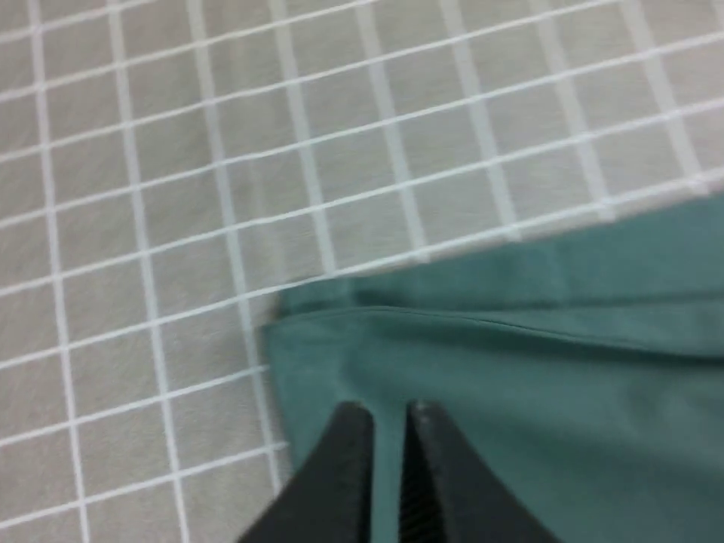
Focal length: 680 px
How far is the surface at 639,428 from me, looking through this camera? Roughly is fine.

13 in

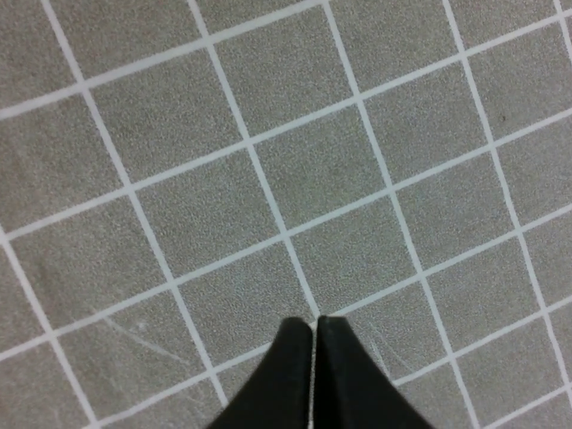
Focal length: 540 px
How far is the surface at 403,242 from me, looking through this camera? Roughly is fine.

9 in

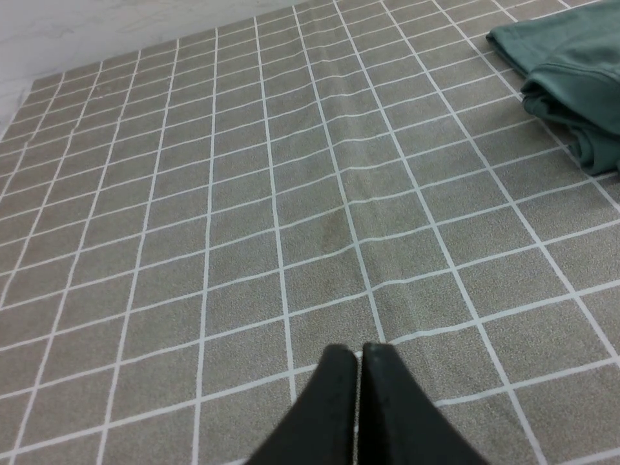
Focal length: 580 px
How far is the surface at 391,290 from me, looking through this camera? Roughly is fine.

12 in

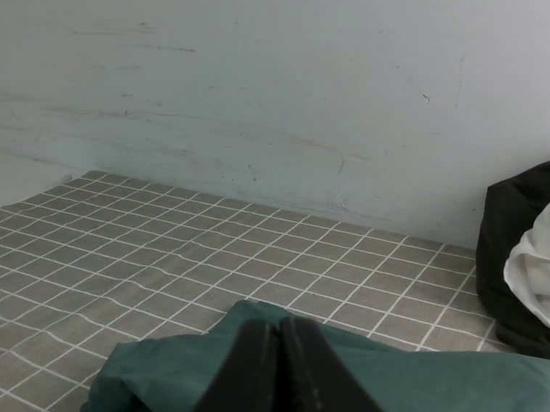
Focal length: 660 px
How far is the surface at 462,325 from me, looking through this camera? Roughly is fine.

26 in

